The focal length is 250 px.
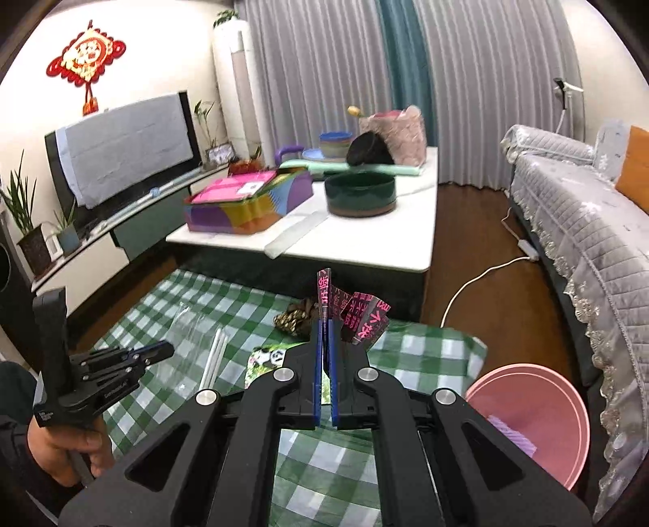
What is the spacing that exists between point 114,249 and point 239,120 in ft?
4.56

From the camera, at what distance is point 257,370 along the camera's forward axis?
0.29m

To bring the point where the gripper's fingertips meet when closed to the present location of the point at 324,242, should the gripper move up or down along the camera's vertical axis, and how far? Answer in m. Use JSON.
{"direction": "up", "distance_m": 0.073}

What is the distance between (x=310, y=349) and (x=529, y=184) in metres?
1.38

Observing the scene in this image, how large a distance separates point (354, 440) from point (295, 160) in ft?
2.83

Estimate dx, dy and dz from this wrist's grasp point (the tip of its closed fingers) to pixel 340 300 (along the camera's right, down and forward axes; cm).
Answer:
(0.8, -1.8, 0.4)

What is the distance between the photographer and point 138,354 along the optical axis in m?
0.18

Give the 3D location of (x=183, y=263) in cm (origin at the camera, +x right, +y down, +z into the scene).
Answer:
(-35.5, -0.7, 55.6)

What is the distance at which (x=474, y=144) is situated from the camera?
1.55 m

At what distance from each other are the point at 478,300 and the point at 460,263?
236mm

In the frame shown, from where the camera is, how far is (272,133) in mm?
2098

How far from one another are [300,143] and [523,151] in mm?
1861

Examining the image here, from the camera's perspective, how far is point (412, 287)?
31.6 centimetres

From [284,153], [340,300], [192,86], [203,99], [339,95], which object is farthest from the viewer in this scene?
[339,95]

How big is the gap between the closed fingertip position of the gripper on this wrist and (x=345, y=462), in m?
0.18

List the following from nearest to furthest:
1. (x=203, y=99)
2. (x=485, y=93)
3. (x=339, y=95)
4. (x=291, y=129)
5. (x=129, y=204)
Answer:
(x=129, y=204)
(x=485, y=93)
(x=203, y=99)
(x=339, y=95)
(x=291, y=129)

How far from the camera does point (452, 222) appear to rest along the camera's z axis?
1280mm

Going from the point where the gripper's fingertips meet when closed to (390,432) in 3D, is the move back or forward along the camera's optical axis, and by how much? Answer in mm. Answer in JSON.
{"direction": "back", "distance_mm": 76}

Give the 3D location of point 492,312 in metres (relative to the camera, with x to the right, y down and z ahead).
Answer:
(0.572, 0.157, 0.697)

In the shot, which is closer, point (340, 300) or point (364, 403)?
point (364, 403)

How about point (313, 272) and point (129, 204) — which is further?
point (129, 204)

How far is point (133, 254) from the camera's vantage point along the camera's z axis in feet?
3.63

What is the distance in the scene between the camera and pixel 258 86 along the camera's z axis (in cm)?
169.8

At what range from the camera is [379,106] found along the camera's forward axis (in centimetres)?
169.3

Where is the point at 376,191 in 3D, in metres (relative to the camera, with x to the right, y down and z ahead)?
(0.092, -0.133, 0.420)

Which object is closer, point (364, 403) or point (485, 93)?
point (364, 403)
